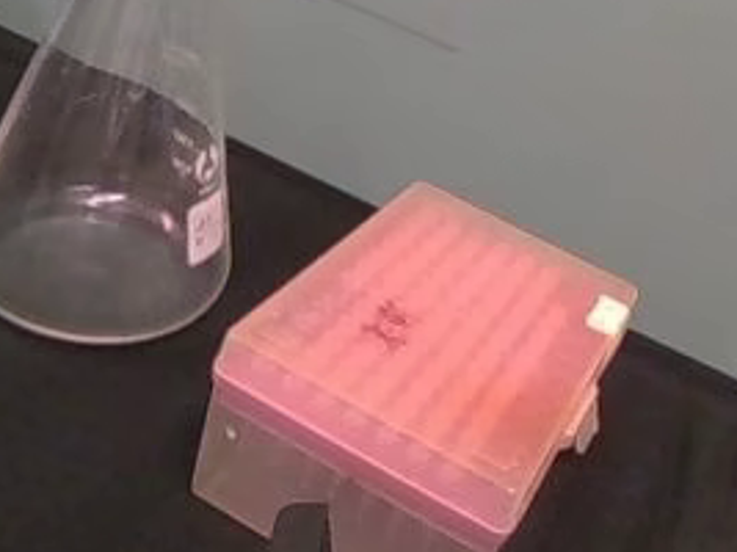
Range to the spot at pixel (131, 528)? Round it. The depth is 29 cm.
